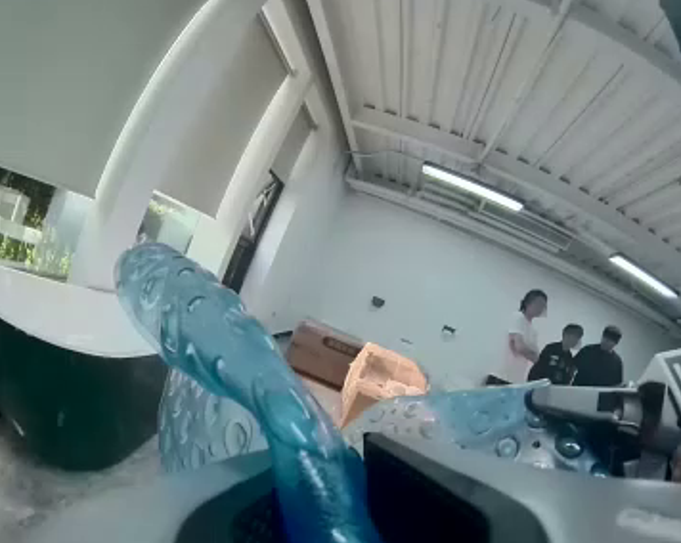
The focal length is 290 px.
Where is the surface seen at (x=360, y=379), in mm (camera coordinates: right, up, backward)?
(145, -767, -1956)

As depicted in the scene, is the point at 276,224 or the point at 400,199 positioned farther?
the point at 400,199

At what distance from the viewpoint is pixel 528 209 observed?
319.7 cm

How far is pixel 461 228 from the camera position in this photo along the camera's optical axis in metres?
4.058

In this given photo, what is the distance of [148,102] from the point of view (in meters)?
1.210

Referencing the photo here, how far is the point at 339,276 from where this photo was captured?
13.839 feet

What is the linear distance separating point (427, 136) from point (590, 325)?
148.27 inches

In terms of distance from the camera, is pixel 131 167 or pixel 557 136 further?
pixel 557 136

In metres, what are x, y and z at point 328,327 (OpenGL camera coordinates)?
(-0.129, -0.589, -2.968)

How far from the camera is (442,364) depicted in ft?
12.830

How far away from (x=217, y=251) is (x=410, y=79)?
2206mm

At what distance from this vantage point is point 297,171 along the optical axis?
3.074 metres

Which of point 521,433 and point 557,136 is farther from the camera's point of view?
point 557,136

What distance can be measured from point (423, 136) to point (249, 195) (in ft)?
6.039

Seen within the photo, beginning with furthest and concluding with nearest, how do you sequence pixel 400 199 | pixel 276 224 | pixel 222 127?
pixel 400 199, pixel 276 224, pixel 222 127

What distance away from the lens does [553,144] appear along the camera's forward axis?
217.6 centimetres

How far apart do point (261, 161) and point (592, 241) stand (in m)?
3.844

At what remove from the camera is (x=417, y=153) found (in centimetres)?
333.1

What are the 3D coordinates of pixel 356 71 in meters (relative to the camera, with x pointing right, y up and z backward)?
(0.153, 1.868, -2.436)

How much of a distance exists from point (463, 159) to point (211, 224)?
2.464 metres

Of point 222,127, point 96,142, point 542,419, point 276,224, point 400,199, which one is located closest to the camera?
point 542,419

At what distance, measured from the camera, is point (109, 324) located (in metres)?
1.251

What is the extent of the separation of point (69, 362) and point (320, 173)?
9.985 ft
